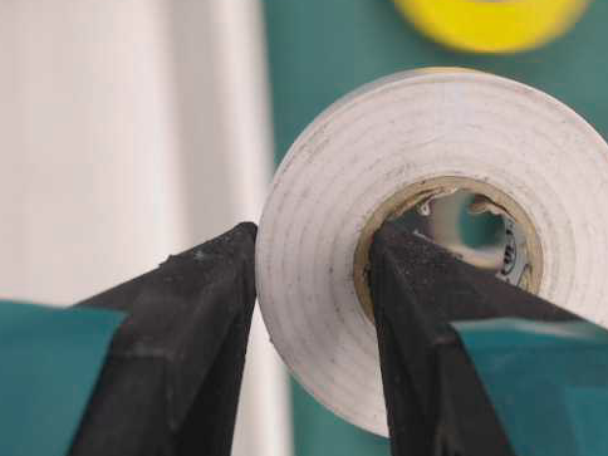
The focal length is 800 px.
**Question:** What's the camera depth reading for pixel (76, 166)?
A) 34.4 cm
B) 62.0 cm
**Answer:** A)

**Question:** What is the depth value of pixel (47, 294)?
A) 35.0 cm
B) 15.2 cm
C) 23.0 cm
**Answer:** A)

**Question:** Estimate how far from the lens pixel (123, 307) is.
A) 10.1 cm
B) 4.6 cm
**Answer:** A)

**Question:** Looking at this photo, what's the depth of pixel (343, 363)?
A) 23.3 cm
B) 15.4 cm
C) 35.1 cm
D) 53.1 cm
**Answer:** B)

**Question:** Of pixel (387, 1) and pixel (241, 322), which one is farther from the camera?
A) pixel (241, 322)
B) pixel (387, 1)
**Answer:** B)

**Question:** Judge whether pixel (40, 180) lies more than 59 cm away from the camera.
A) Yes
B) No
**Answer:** B)

